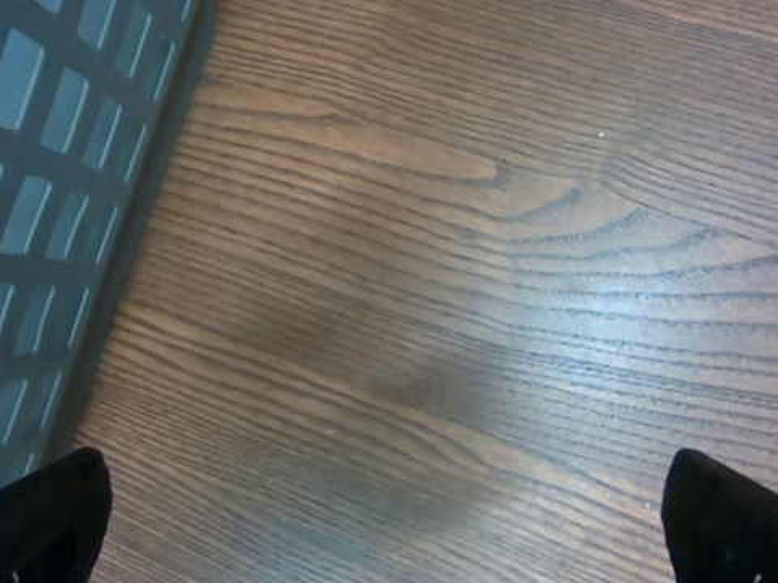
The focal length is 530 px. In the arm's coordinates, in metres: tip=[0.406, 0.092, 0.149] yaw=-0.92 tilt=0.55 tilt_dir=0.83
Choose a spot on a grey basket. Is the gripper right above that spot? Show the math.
Grey basket: pixel (13, 120)
Spot straight below the gripper: (411, 390)
Offset right in the image ≈ -0.110 m
Offset up in the image ≈ 0.086 m
Image right, in the arm's axes = (cos(yaw), sin(yaw)) = (cos(-0.92), sin(-0.92)) = (0.606, -0.796)
Image up, in the arm's axes = (-sin(yaw), cos(yaw)) = (0.796, 0.606)
Move = offset right * image right + offset up * image up = -0.110 * (0.606, -0.796) + 0.086 * (0.796, 0.606) = (0.002, 0.140) m
Goal = tip + move = (0.406, 0.092) + (0.002, 0.140) = (0.408, 0.232) m
Length of the move = sqrt(0.002^2 + 0.140^2) = 0.140 m
Lined up (within 0.02 m)? 0.140 >= 0.02, so no
